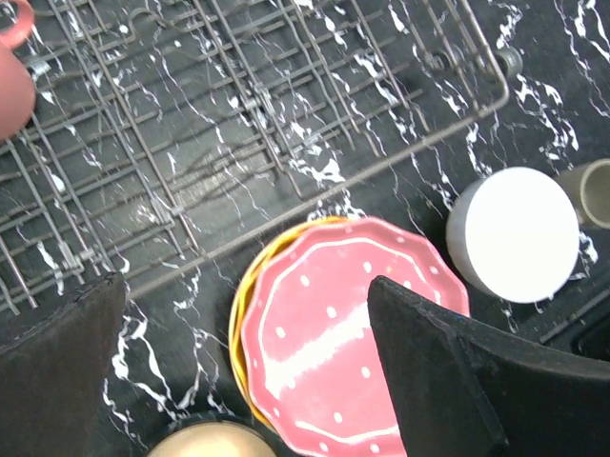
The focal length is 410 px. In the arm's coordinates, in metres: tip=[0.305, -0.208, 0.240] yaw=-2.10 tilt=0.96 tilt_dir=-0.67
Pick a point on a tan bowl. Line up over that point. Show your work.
Tan bowl: at (212, 440)
Where the gripper would land: (198, 268)
Gap right in the image: about 0.006 m
Gap up in the image: about -0.125 m
Image right, in the arm's axes = (cos(yaw), sin(yaw)) = (cos(-2.10), sin(-2.10)) = (-0.505, -0.863)
Image up, in the arm's axes = (-sin(yaw), cos(yaw)) = (0.863, -0.505)
Move = gap right * image right + gap up * image up = 0.006 * (-0.505, -0.863) + (-0.125) * (0.863, -0.505) = (-0.111, 0.058) m
Target = tip + move = (0.305, -0.208) + (-0.111, 0.058) = (0.194, -0.150) m
Length of the move = sqrt((-0.111)^2 + 0.058^2) = 0.125 m
Already lined up (within 0.02 m)? 0.125 >= 0.02, so no
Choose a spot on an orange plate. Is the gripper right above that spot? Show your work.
Orange plate: at (240, 314)
Where the gripper would land: (198, 268)
Gap right in the image: about 0.029 m
Gap up in the image: about -0.035 m
Image right, in the arm's axes = (cos(yaw), sin(yaw)) = (cos(-2.10), sin(-2.10)) = (-0.505, -0.863)
Image up, in the arm's axes = (-sin(yaw), cos(yaw)) = (0.863, -0.505)
Move = gap right * image right + gap up * image up = 0.029 * (-0.505, -0.863) + (-0.035) * (0.863, -0.505) = (-0.045, -0.007) m
Target = tip + move = (0.305, -0.208) + (-0.045, -0.007) = (0.260, -0.215) m
Length of the move = sqrt((-0.045)^2 + (-0.007)^2) = 0.046 m
Lined up (within 0.02 m)? 0.046 >= 0.02, so no
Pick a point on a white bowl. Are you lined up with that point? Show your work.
White bowl: at (512, 233)
Where the gripper would land: (198, 268)
Gap right in the image: about 0.267 m
Gap up in the image: about 0.031 m
Image right, in the arm's axes = (cos(yaw), sin(yaw)) = (cos(-2.10), sin(-2.10)) = (-0.505, -0.863)
Image up, in the arm's axes = (-sin(yaw), cos(yaw)) = (0.863, -0.505)
Move = gap right * image right + gap up * image up = 0.267 * (-0.505, -0.863) + 0.031 * (0.863, -0.505) = (-0.108, -0.246) m
Target = tip + move = (0.305, -0.208) + (-0.108, -0.246) = (0.197, -0.454) m
Length of the move = sqrt((-0.108)^2 + (-0.246)^2) = 0.269 m
Lined up (within 0.02 m)? 0.269 >= 0.02, so no
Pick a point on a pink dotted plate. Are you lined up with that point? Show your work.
Pink dotted plate: at (350, 324)
Where the gripper would land: (198, 268)
Gap right in the image: about 0.122 m
Gap up in the image: about -0.046 m
Image right, in the arm's axes = (cos(yaw), sin(yaw)) = (cos(-2.10), sin(-2.10)) = (-0.505, -0.863)
Image up, in the arm's axes = (-sin(yaw), cos(yaw)) = (0.863, -0.505)
Move = gap right * image right + gap up * image up = 0.122 * (-0.505, -0.863) + (-0.046) * (0.863, -0.505) = (-0.101, -0.082) m
Target = tip + move = (0.305, -0.208) + (-0.101, -0.082) = (0.204, -0.290) m
Length of the move = sqrt((-0.101)^2 + (-0.082)^2) = 0.130 m
Lined up (within 0.02 m)? 0.130 >= 0.02, so no
